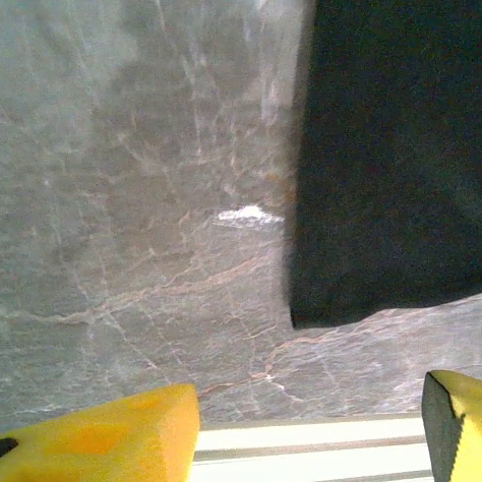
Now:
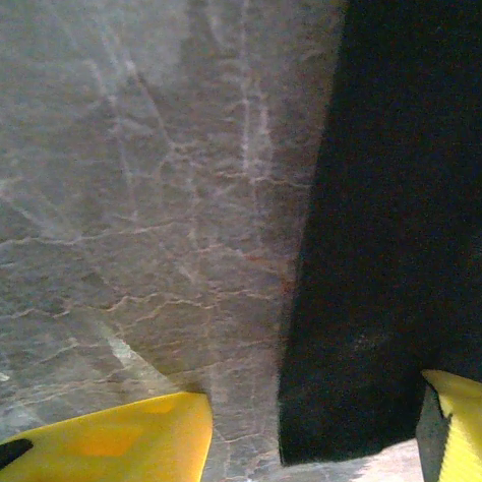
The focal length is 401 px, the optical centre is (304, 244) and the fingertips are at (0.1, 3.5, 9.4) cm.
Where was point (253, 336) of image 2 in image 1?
[269, 237]
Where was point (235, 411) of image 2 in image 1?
[257, 305]
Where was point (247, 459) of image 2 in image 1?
[267, 353]
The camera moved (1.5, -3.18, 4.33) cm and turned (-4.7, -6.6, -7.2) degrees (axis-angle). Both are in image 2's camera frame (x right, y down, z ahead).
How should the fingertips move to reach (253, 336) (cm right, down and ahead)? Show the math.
Match in image 1: (269, 237)
Lens distortion: small
With the camera's turn undone = (269, 237) rotated by (4.7, 6.6, 7.2) degrees = (318, 203)
Parallax in y = 203 - 336 = -133 px
Pixels from centre = 203 - 244 = -41 px
Depth = (focal length * move down - pixels from centre * move ahead) / parallax = (401 * (-3.18) - (-41) * 4.33) / (-133) = (-1275.18 - (-177.53)) / (-133) = -1097.65 / (-133) = 8.3 cm
Right of the camera = (x - centre x) * depth / focal length = (253 - 304) * 8.3 / 401 = -1.1 cm
Down from the camera = (y - centre y) * depth / focal length = (336 - 244) * 8.3 / 401 = 1.9 cm
Offset = (right, down, depth) - fingertips = (-1.1, 1.9, 8.3) - (0.1, 3.5, 9.4) = (-1.2, -1.6, -1.1) cm
Between the fingers? no
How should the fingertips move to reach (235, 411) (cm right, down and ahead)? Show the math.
Match in image 1: (257, 305)
Lens distortion: small
With the camera's turn undone = (257, 305) rotated by (4.7, 6.6, 7.2) degrees = (298, 268)
Parallax in y = 268 - 411 = -143 px
Pixels from centre = 268 - 244 = 24 px
Depth = (focal length * move down - pixels from centre * move ahead) / parallax = (401 * (-3.18) - 24 * 4.33) / (-143) = (-1275.18 - 103.92) / (-143) = -1379.1 / (-143) = 9.6 cm
Right of the camera = (x - centre x) * depth / focal length = (235 - 304) * 9.6 / 401 = -1.7 cm
Down from the camera = (y - centre y) * depth / focal length = (411 - 244) * 9.6 / 401 = 4.0 cm
Offset = (right, down, depth) - fingertips = (-1.7, 4.0, 9.6) - (0.1, 3.5, 9.4) = (-1.8, 0.5, 0.2) cm
Between the fingers? yes
